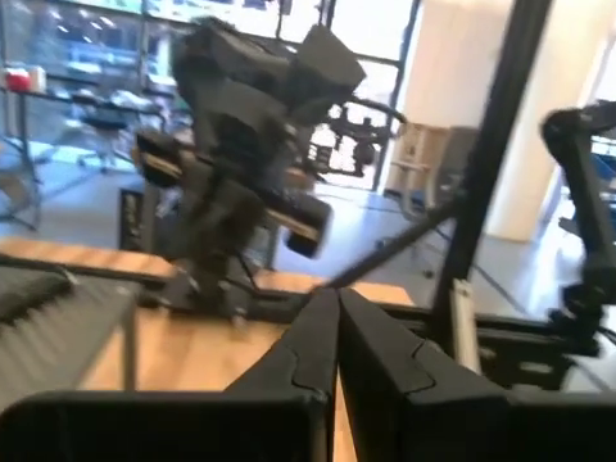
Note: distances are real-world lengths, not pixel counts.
The distance of point column 469, row 21 from point column 521, row 184 is about 1.6 m.
From the camera's viewpoint, the closer of point column 381, row 73 and point column 9, row 163 is point column 9, row 163.
The estimated depth of point column 462, row 95 from the camera is 4.2 m.
